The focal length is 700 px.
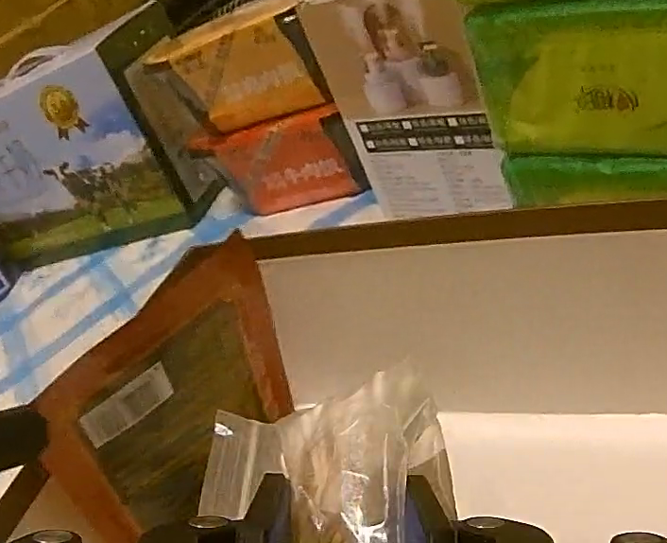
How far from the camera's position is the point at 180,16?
1189 mm

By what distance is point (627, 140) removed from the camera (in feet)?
1.06

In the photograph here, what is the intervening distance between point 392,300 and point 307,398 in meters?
0.10

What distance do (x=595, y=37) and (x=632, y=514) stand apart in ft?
0.70

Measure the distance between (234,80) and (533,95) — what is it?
0.28 m

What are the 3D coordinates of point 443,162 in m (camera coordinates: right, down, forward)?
(0.071, -0.071, 0.451)

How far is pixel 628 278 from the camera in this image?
0.25 meters

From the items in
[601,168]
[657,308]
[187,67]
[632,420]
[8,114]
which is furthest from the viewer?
[8,114]

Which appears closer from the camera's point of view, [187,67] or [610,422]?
[610,422]

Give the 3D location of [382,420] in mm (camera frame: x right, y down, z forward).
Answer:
(10, 30, 142)

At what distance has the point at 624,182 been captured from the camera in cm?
33.5

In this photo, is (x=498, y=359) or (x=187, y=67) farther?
(x=187, y=67)

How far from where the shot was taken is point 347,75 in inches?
17.63

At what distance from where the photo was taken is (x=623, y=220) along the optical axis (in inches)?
9.55

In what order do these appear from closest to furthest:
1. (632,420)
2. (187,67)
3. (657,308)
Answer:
(657,308) < (632,420) < (187,67)

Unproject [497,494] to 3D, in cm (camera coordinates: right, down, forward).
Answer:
(7.3, 9.9, 29.9)

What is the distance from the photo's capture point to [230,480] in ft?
0.48

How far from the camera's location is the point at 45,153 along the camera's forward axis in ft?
2.17

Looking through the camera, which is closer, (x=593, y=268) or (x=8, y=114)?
(x=593, y=268)

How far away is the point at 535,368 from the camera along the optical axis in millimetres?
305

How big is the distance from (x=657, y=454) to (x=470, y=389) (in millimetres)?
94

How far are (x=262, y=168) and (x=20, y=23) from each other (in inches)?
34.03

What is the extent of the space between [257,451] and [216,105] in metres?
0.46
